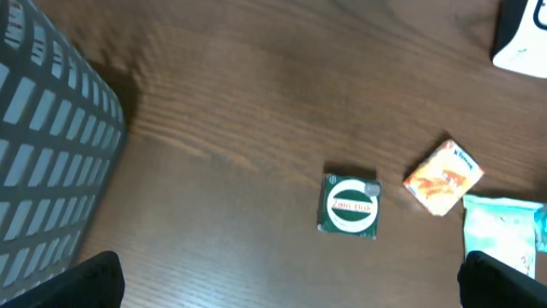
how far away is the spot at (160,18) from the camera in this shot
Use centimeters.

43.1 cm from the camera.

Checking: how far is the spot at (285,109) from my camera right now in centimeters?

41.9 cm, roughly.

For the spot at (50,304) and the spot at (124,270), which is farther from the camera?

The spot at (124,270) lies farther out.

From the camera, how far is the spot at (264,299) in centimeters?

Approximately 39.2 cm.

